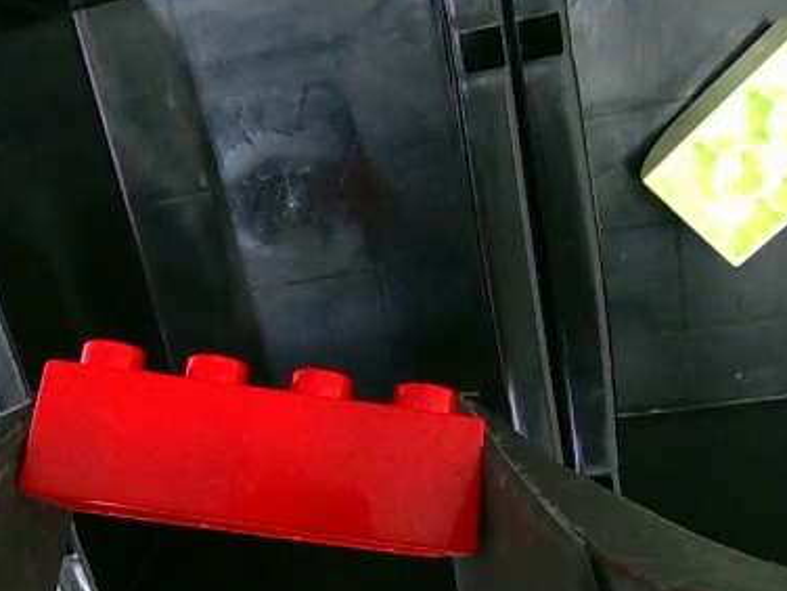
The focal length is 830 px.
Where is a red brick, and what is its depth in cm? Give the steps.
Pixel: (250, 453)
Opposite edges: (245, 535), (265, 388)
Span in the image = √((265 - 245)² + (535 - 388)²) = 148 px
Real span ≈ 2.0 cm
Distance from the camera = focal length × real span / span in the image = 830 × 2.0 / 148 = 11.2 cm
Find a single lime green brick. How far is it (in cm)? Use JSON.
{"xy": [775, 141], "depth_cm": 18.6}
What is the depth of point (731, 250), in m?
0.197
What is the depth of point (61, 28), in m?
0.219
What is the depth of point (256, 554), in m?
0.212
